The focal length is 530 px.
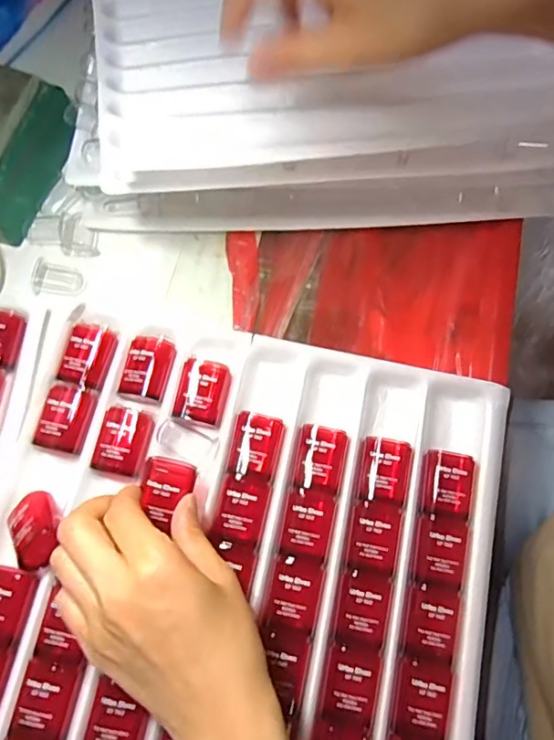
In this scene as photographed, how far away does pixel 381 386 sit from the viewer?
360mm

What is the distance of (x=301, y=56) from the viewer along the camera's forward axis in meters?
0.280

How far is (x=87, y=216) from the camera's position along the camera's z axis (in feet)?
1.424

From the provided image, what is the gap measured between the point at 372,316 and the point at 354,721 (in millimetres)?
270

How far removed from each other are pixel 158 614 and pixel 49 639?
10.9 cm

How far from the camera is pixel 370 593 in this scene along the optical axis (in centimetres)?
30.5

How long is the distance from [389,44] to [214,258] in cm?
21.1

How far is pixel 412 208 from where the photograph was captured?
413 millimetres

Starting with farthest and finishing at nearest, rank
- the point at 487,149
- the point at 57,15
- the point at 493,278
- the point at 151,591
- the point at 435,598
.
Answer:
the point at 57,15
the point at 493,278
the point at 487,149
the point at 435,598
the point at 151,591

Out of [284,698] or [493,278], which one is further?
[493,278]

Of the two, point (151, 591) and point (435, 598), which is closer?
point (151, 591)

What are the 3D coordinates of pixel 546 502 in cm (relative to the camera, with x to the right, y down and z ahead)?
(21.7, 10.7, 41.4)

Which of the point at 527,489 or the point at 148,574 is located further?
the point at 527,489

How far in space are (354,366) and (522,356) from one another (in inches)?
17.86

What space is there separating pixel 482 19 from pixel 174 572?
0.958 feet

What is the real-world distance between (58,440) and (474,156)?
1.064 feet

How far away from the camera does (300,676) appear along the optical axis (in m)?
0.292

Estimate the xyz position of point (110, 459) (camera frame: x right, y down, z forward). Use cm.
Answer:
(-10.1, 5.5, 33.0)

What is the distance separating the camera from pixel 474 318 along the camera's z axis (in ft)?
1.326

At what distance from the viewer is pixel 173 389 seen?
352mm

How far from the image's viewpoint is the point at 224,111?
0.328 meters

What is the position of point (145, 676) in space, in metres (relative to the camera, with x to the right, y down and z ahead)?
(-0.058, 0.138, 0.237)

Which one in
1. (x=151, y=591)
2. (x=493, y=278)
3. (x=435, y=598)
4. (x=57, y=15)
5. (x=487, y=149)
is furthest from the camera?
(x=57, y=15)
